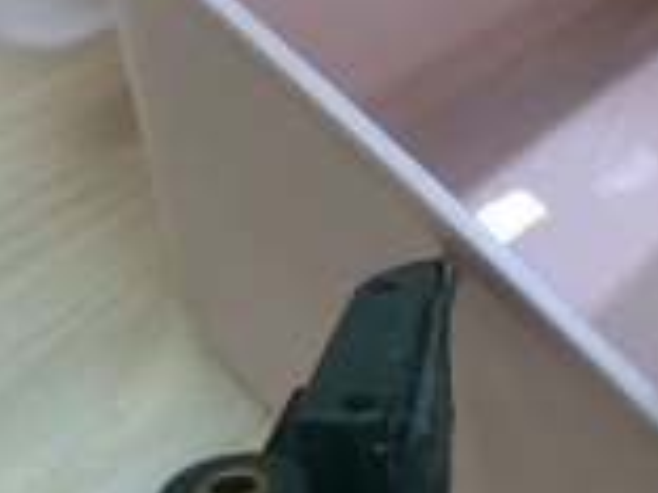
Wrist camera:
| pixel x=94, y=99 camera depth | 0.265 meters |
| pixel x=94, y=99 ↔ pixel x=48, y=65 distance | 0.017 meters |
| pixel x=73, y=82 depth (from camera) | 0.267 meters |
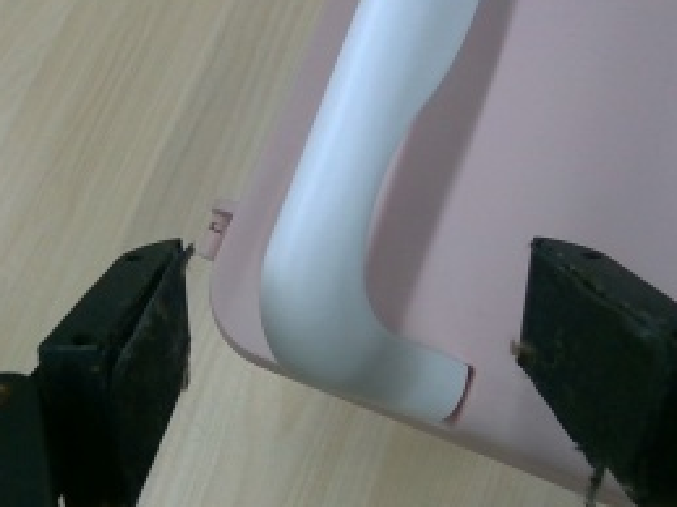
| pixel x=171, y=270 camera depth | 0.089 meters |
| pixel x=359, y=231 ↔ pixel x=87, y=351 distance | 0.063 meters |
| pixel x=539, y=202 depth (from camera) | 0.164 meters |
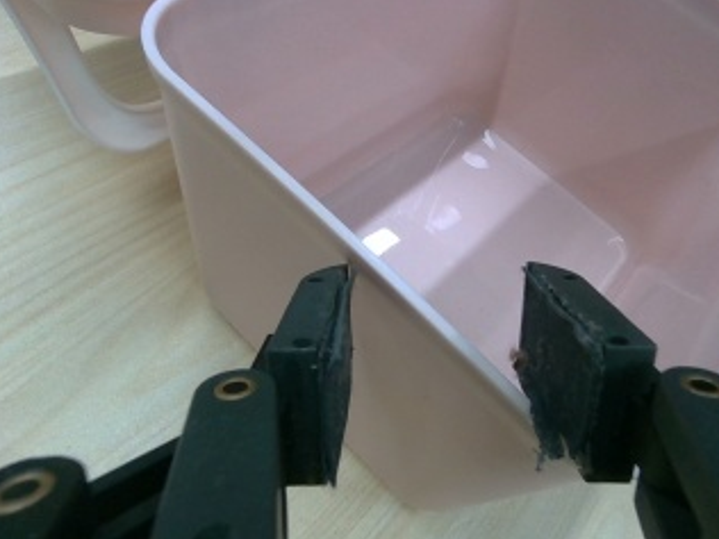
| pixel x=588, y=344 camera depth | 0.069 meters |
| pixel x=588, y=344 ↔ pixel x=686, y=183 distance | 0.212 meters |
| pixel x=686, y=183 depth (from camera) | 0.230 meters |
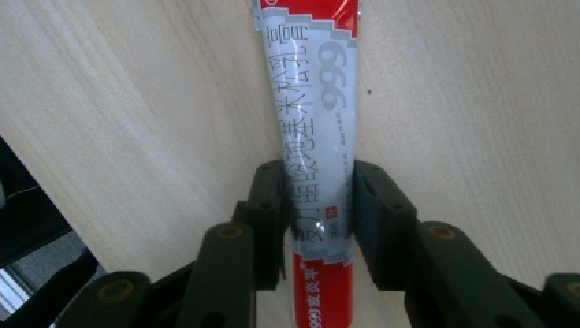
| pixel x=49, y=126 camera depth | 0.111 meters |
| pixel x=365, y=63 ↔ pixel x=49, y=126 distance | 0.120 meters |
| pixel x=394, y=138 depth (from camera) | 0.114 meters |
